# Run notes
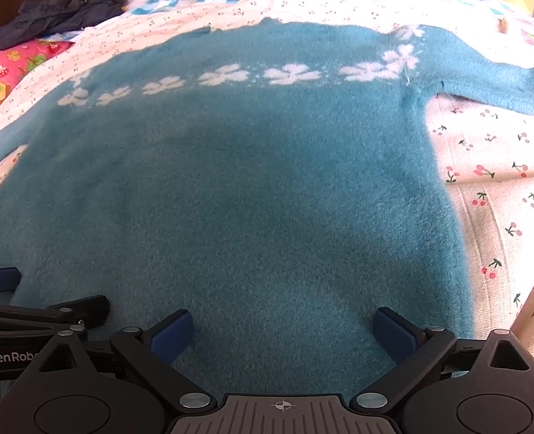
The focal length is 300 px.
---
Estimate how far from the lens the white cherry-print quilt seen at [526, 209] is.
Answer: 0.144 metres.
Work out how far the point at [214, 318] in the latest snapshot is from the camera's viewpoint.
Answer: 0.146 metres.
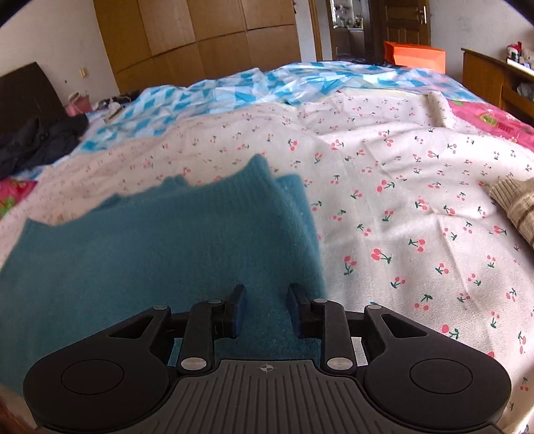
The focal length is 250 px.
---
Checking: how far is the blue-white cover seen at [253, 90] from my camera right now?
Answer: 0.612 metres.
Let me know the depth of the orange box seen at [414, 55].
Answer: 0.686 metres.
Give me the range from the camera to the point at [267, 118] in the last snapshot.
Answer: 0.352 metres.
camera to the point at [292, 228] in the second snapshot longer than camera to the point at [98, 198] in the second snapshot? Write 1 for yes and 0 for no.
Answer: 0
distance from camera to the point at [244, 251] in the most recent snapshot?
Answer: 0.183 metres.
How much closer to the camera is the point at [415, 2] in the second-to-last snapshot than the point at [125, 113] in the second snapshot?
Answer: 0.407 metres.
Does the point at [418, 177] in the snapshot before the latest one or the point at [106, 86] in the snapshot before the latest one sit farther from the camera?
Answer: The point at [106, 86] in the snapshot before the latest one.
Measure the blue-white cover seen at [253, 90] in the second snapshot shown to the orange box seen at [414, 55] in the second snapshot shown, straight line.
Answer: 0.710 metres.
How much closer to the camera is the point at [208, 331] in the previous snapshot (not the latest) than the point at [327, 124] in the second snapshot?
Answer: 0.253 metres.
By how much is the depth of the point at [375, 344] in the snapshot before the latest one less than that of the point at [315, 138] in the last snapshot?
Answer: 0.179 metres.
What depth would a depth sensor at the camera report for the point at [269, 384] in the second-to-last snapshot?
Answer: 0.124 metres.
